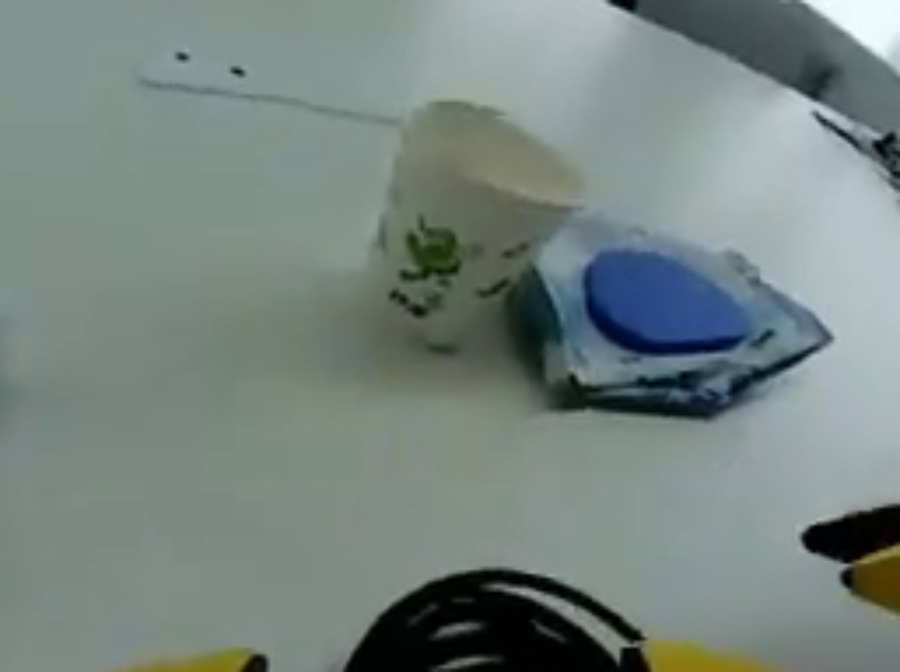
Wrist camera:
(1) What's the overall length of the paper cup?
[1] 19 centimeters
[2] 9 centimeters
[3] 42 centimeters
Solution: 2
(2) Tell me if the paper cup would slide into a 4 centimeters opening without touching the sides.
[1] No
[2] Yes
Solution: 1
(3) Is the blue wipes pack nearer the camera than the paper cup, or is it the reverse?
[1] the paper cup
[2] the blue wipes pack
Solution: 1
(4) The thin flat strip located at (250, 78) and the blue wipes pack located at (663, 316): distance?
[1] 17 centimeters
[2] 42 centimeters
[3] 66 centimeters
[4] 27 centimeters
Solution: 4
